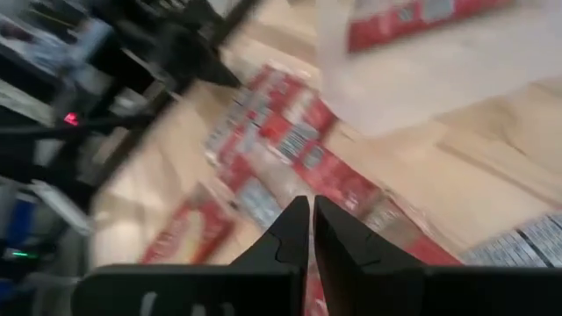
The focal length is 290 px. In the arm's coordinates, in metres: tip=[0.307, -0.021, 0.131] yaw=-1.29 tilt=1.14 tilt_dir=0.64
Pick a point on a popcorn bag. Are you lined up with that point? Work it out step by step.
Popcorn bag: at (198, 228)
Where the gripper would land if lowered straight down: (419, 285)
Error right in the picture ≈ -0.232 m
Error up in the picture ≈ 0.095 m
Picture right, in the arm's axes = (cos(yaw), sin(yaw)) = (cos(-1.29), sin(-1.29)) = (0.277, -0.961)
Picture up, in the arm's axes = (-sin(yaw), cos(yaw)) = (0.961, 0.277)
Move = error right · picture right + error up · picture up = -0.232 · (0.277, -0.961) + 0.095 · (0.961, 0.277) = (0.027, 0.249) m
Goal = tip + move = (0.307, -0.021) + (0.027, 0.249) = (0.334, 0.228) m
Length of the move = √(0.027² + 0.249²) = 0.250 m
Lined up (within 0.02 m)? 0.250 ≥ 0.02, so no
